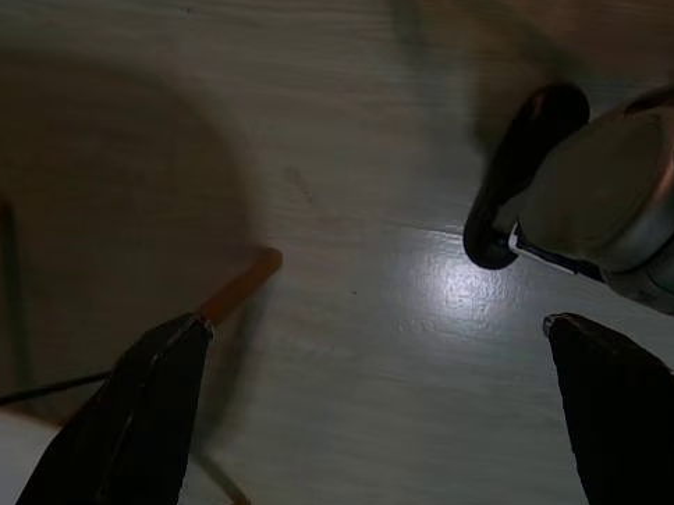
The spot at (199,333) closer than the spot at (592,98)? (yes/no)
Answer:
Yes.
